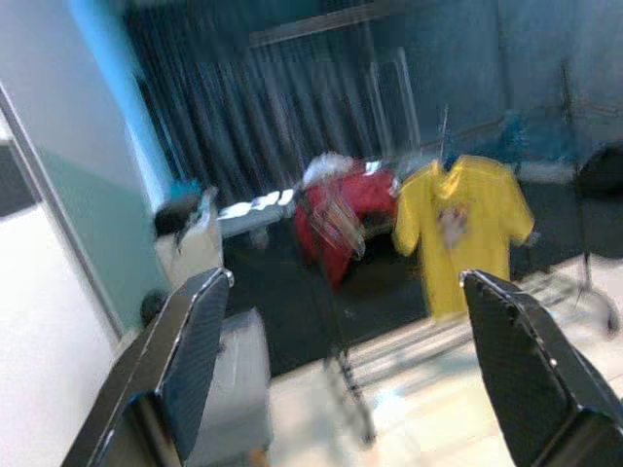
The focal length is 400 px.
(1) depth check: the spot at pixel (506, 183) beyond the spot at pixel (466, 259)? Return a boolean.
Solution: False
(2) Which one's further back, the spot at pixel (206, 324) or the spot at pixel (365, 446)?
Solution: spot at pixel (365, 446)
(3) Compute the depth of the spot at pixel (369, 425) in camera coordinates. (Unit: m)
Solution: 1.22
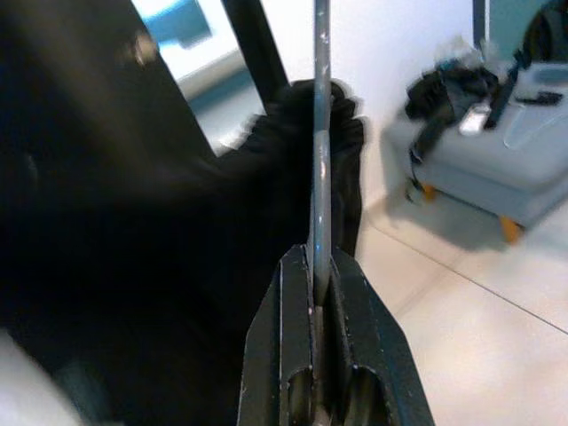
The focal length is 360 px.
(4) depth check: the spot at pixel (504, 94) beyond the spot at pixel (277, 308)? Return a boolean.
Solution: True
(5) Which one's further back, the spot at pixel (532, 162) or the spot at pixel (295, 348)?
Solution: spot at pixel (532, 162)
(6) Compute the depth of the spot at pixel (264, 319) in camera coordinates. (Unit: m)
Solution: 0.07
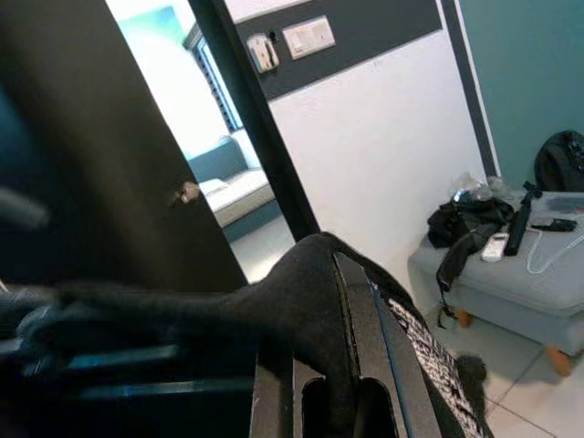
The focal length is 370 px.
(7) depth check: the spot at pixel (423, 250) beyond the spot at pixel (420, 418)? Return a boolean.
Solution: True
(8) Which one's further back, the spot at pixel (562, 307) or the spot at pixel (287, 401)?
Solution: spot at pixel (562, 307)
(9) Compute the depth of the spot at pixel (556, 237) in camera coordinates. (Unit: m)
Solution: 0.99
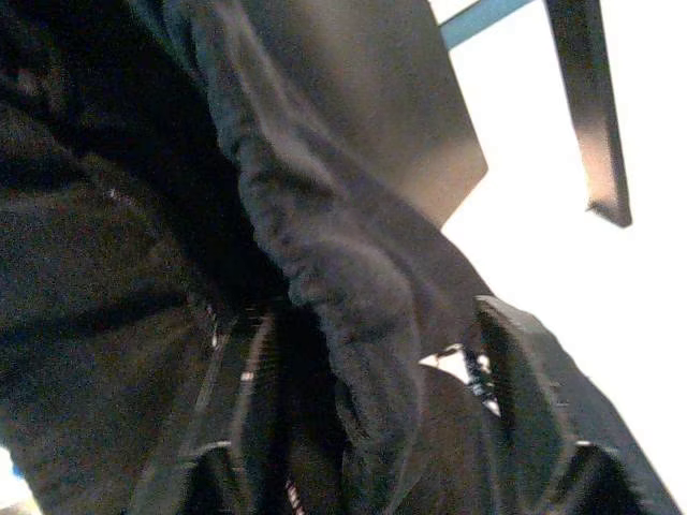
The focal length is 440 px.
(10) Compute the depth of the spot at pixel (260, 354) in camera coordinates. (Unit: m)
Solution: 0.08
